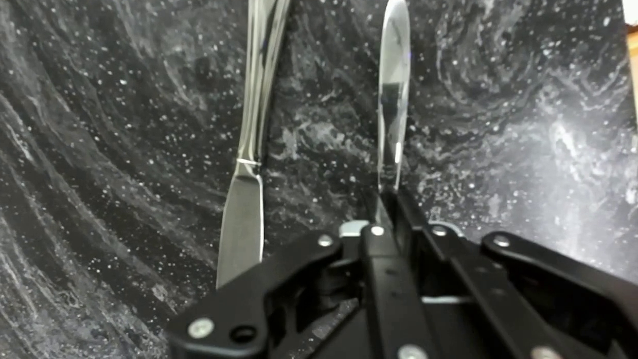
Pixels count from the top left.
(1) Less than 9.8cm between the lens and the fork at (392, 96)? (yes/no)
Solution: No.
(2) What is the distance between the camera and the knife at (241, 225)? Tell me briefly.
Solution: That's 17.4cm.
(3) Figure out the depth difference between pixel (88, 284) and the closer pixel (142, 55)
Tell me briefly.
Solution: Depth difference is 3.4cm.
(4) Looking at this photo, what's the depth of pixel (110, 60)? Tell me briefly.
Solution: That's 16.1cm.
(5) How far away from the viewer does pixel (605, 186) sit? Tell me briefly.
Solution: The camera is 16.5cm from pixel (605, 186).
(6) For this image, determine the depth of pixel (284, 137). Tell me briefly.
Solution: That's 16.6cm.
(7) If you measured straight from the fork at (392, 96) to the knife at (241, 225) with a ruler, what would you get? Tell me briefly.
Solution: Around 8.9cm, point to point.
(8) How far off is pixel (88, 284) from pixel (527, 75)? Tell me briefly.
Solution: About 22.8cm.
